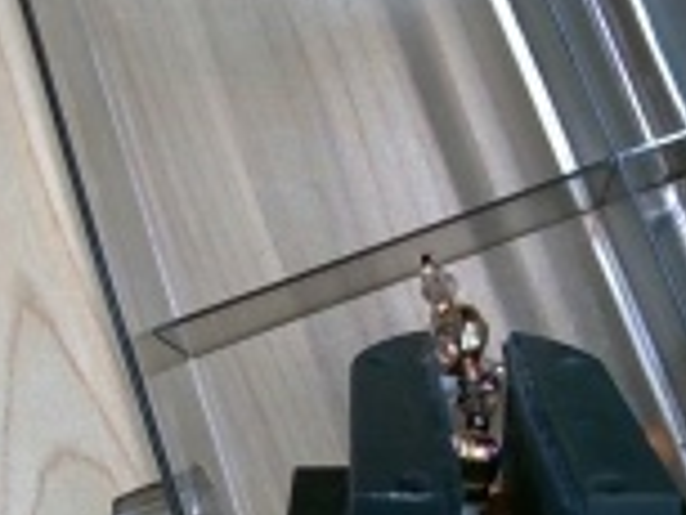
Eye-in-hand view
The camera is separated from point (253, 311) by 17.3 centimetres.
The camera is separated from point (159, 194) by 18.1 centimetres.
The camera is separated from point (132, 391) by 16.9 centimetres.
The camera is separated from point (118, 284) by 17.6 centimetres.
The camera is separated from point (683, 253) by 17.2 centimetres.
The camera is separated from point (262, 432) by 16.6 centimetres.
